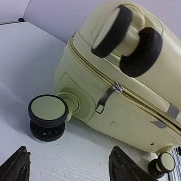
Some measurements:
| end effector lateral offset to the luggage at [136, 111] (centimetres) | right by 10 |
| the luggage at [136, 111] ahead of fingertips along the gripper's axis (centimetres) | 9 |
